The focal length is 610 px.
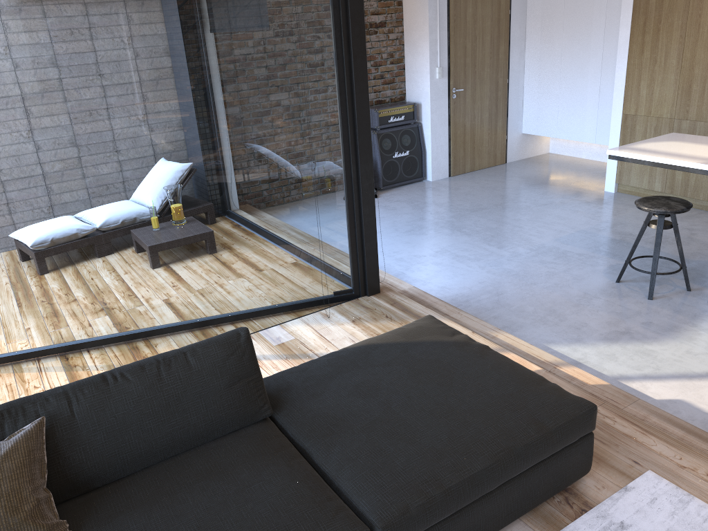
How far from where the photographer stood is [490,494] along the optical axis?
2071mm

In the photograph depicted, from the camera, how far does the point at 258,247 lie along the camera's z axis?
12.5ft

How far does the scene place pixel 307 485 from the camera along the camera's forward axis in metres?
1.96

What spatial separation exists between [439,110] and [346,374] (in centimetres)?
541

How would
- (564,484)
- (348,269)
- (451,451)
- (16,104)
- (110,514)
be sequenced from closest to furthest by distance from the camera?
(110,514), (451,451), (564,484), (16,104), (348,269)

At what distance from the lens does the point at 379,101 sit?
7.34 m

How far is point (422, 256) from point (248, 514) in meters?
3.65

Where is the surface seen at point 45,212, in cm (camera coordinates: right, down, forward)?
(-172, -35, 341)

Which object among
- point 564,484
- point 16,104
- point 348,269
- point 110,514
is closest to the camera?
point 110,514

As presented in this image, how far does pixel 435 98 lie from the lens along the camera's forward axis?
23.6 ft

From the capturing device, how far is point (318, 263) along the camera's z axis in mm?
3970

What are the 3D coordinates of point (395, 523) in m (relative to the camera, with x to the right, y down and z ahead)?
(0.12, 0.75, 1.84)

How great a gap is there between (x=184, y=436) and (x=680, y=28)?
566 cm

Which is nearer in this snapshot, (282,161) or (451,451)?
(451,451)

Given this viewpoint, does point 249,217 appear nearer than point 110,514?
No

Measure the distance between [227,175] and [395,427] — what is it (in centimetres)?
202

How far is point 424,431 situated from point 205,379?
0.79 m

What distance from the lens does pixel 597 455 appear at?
2.52 metres

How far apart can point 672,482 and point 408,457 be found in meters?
1.10

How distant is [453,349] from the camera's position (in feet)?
8.69

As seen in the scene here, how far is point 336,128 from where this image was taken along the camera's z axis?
3.69 meters

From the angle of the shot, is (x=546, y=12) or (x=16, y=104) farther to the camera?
(x=546, y=12)

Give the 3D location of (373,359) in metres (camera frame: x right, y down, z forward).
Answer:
(0.08, 0.36, 2.62)
